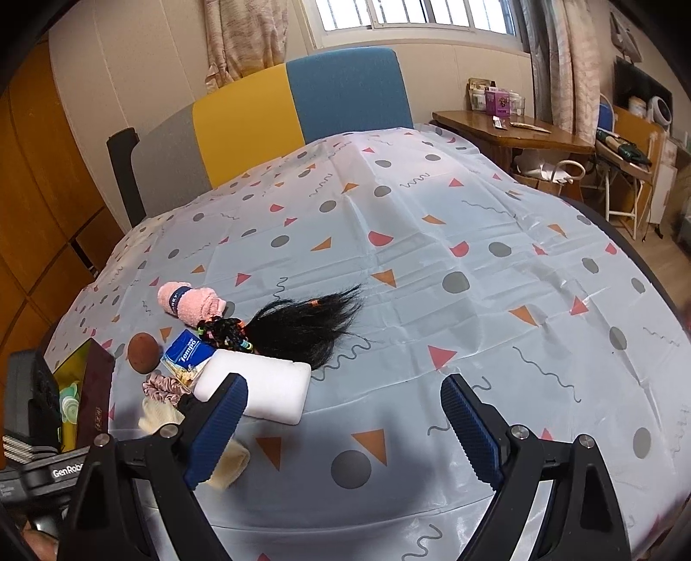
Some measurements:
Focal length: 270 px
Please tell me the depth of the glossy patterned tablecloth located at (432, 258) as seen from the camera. approx. 29.2 cm
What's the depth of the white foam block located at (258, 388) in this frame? approx. 20.7 cm
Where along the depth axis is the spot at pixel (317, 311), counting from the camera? approx. 25.3 cm
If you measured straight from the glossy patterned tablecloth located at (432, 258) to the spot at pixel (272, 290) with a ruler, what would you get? approx. 19.8 cm
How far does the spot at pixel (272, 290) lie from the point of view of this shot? approx. 32.6 cm
